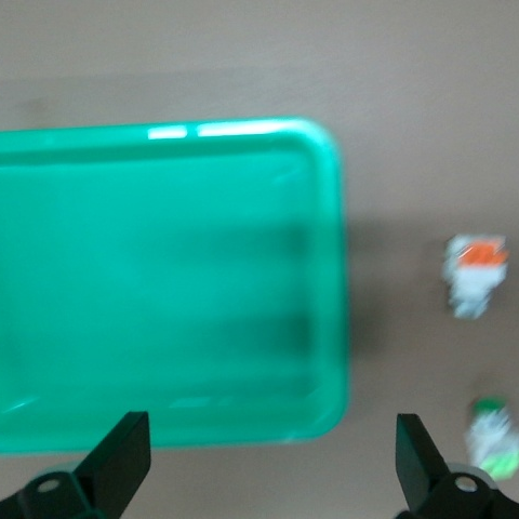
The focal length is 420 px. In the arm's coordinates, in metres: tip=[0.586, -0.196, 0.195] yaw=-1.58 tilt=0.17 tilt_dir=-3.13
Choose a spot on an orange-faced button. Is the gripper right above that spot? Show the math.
Orange-faced button: at (476, 276)
Spot straight below the gripper: (287, 276)
Offset right in the image ≈ 0.155 m
Offset up in the image ≈ 0.001 m
Image right, in the arm's axes = (cos(yaw), sin(yaw)) = (cos(-1.58), sin(-1.58)) = (-0.009, -1.000)
Image up, in the arm's axes = (-sin(yaw), cos(yaw)) = (1.000, -0.009)
Move = offset right · image right + offset up · image up = 0.155 · (-0.009, -1.000) + 0.001 · (1.000, -0.009) = (0.000, -0.155) m
Goal = tip + move = (0.586, -0.196) + (0.000, -0.155) = (0.586, -0.351) m
Distance to move = √(0.000² + (-0.155)²) = 0.155 m
Lined up (within 0.02 m)? 0.155 ≥ 0.02, so no
